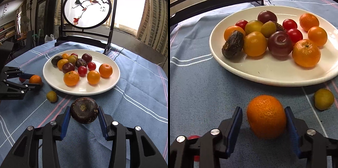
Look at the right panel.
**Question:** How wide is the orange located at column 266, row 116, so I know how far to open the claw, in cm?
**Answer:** 3.5cm

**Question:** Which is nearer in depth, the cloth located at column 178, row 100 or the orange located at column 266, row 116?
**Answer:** The orange

